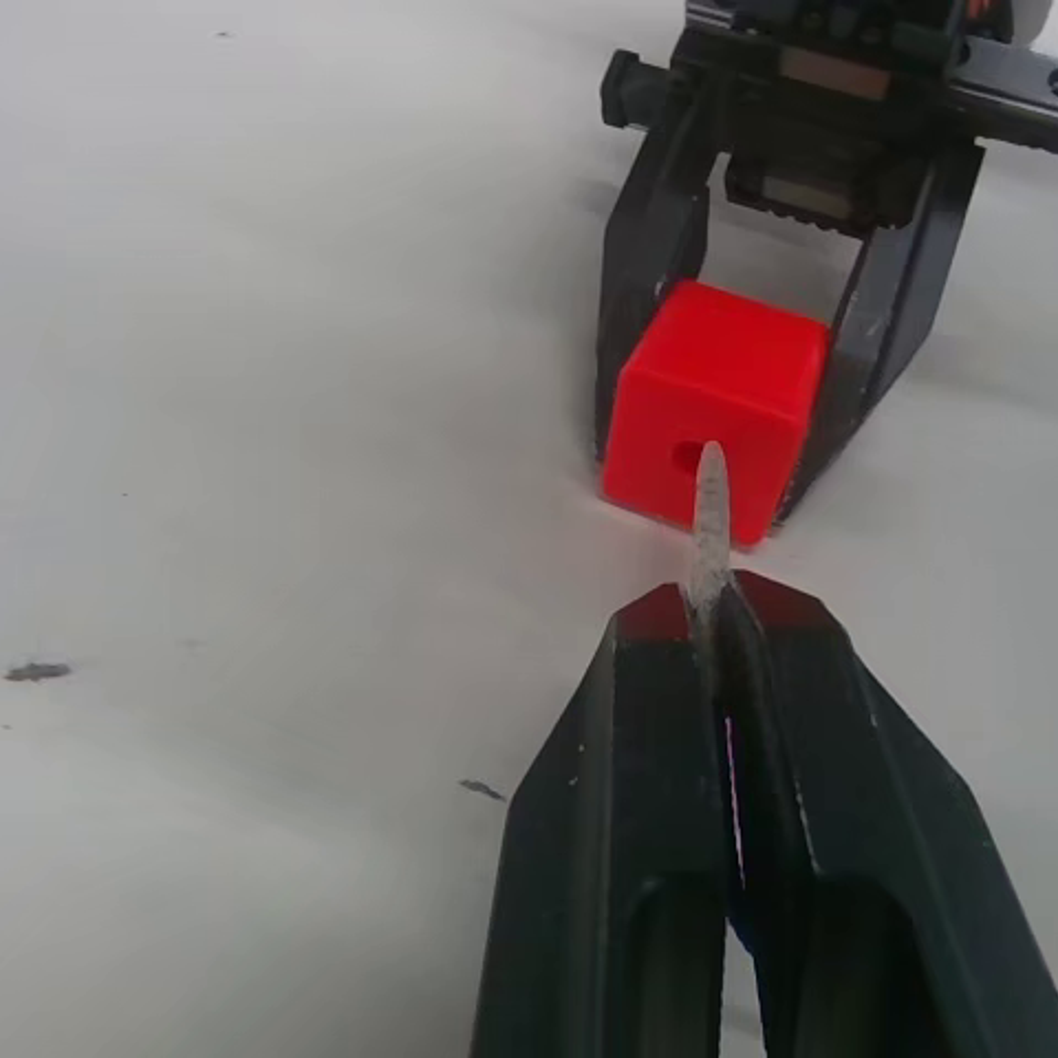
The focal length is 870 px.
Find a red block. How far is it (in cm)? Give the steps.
Pixel: (726, 364)
Edge pixels: (621, 380), (803, 441)
Apparent size = √((803 − 621)² + (441 − 380)²) = 192 px
Real size ≈ 2.9 cm
Distance from the camera = focal length × real size / apparent size = 870 × 2.9 / 192 = 13.1 cm
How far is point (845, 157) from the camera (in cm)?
15.8
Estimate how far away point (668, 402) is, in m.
0.13
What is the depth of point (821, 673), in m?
0.07
